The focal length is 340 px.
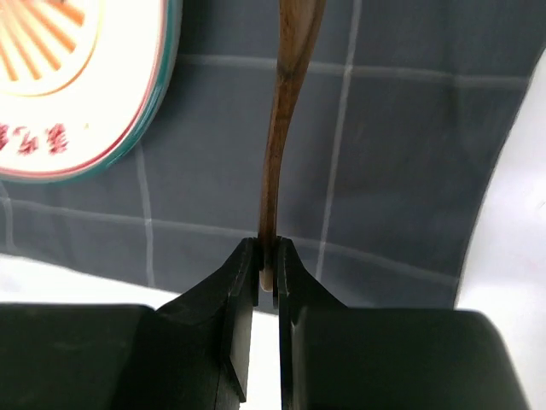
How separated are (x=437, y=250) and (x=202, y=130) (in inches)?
4.90

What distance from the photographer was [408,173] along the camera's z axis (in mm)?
146

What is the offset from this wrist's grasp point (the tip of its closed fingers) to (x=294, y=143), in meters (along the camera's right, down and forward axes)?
(0.012, -0.046, 0.001)

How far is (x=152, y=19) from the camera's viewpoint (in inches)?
4.70

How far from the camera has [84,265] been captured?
0.701 feet

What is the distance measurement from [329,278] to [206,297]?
11.0 cm

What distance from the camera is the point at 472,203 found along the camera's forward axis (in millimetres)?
148

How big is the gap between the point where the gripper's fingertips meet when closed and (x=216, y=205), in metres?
0.043

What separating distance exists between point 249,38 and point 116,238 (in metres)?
0.138

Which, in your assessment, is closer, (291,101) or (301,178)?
(291,101)

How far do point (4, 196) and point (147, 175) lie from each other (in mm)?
102

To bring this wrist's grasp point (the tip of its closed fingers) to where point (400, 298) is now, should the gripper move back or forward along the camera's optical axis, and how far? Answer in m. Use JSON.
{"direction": "forward", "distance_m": 0.022}

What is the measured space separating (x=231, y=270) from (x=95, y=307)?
7.1cm

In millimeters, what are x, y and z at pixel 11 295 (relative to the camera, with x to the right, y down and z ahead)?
(-226, 79, 279)

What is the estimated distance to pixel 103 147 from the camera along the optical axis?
0.152 m

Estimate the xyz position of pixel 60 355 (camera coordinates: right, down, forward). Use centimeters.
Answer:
(-2.0, 1.4, 3.0)

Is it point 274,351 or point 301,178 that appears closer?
point 274,351

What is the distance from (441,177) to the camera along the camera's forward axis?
144 millimetres

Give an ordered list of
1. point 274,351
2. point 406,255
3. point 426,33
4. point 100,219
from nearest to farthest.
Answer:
point 274,351, point 426,33, point 406,255, point 100,219

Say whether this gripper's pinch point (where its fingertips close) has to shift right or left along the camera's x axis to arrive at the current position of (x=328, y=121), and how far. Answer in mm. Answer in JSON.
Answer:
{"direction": "right", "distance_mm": 26}

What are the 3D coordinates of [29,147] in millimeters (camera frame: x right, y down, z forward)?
(-126, -28, 165)

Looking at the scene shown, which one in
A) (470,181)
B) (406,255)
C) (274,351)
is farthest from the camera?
(406,255)

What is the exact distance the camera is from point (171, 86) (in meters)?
0.146

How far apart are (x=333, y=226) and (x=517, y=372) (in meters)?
0.161

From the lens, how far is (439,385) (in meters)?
0.029

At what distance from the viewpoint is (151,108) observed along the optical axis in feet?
0.445

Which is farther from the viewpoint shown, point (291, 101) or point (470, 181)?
point (470, 181)
